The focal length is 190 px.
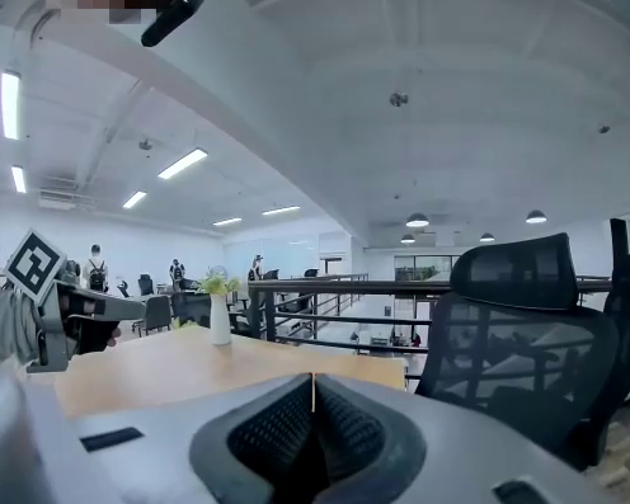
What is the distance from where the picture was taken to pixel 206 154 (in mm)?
2383

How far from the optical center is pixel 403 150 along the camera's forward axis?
3.221m

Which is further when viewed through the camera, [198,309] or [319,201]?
[319,201]

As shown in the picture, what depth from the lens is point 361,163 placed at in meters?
3.705

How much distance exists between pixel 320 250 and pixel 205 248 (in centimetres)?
394.3

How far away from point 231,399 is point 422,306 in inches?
306.87

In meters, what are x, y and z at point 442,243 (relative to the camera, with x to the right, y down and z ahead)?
(3.905, -0.359, 5.275)

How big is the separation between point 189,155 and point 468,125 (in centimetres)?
416.7

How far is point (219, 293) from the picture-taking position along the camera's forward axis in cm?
77.6

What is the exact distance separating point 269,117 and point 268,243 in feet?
14.241

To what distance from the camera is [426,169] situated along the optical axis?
3.634 meters

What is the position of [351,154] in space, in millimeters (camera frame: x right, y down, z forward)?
(674, -1865, 3469)

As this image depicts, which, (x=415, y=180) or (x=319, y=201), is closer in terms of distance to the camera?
(x=319, y=201)

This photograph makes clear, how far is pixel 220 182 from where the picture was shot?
13.460 feet

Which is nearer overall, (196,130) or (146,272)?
(196,130)

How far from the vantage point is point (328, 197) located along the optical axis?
2.874 m

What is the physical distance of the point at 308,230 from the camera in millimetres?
5508
